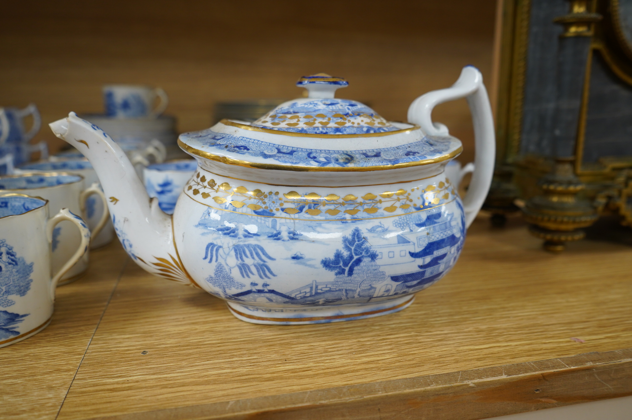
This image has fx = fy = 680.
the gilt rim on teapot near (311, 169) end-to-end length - 15.6 centimeters.
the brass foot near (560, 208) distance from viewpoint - 53.0 centimeters.
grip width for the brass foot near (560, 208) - 5.6 centimeters.
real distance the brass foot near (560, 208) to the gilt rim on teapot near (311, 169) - 25.1 centimeters.
